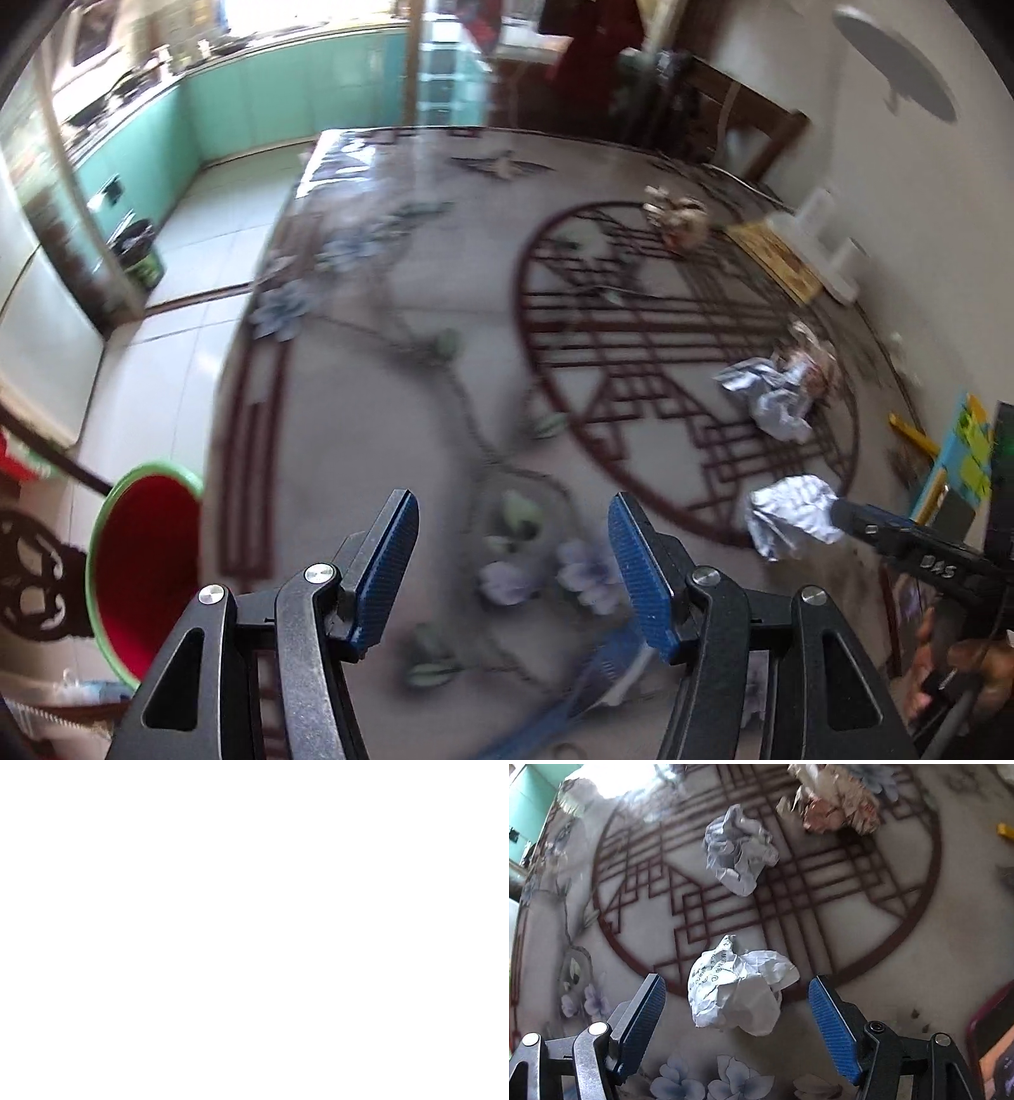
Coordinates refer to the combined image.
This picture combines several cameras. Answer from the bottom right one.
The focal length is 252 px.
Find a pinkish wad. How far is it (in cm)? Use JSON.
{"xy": [834, 798], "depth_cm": 17.7}
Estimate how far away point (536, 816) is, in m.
1.721
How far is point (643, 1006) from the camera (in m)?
0.090
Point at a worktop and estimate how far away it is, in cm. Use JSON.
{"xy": [923, 960], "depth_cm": 15.2}
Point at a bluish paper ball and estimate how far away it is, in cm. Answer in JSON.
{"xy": [738, 848], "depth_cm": 17.5}
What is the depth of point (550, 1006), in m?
0.236
